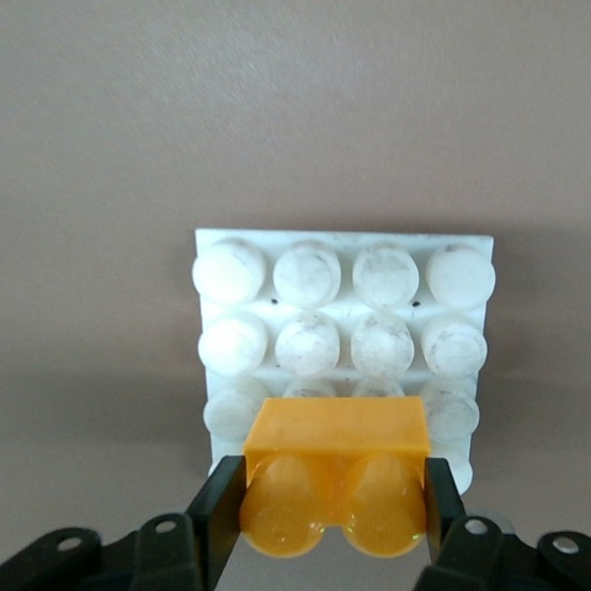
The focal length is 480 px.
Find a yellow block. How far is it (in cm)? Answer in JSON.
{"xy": [329, 461], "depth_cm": 15.4}
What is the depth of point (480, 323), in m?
0.220
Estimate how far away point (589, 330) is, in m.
0.231
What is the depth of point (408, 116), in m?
0.199
